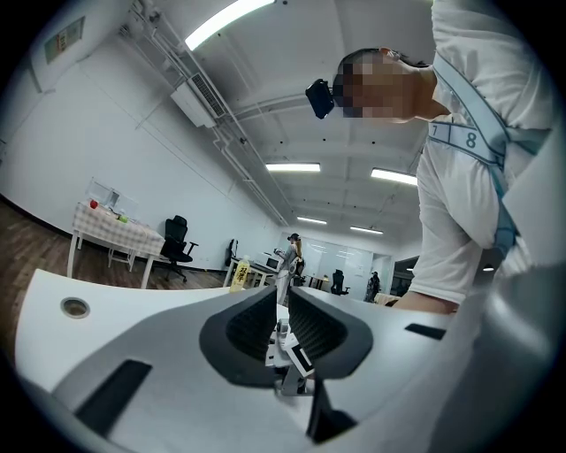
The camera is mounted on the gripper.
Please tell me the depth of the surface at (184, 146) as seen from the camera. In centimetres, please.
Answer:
It's roughly 214.9 cm from the lens.
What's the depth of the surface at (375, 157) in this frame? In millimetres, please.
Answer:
It's 2517 mm away.
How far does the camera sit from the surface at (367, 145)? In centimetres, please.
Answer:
235.6 cm from the camera.
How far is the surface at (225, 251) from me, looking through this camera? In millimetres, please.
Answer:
About 3780 mm from the camera.
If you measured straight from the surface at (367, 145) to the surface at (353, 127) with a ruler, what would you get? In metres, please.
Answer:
0.554 m
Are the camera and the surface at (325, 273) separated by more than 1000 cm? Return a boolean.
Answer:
False
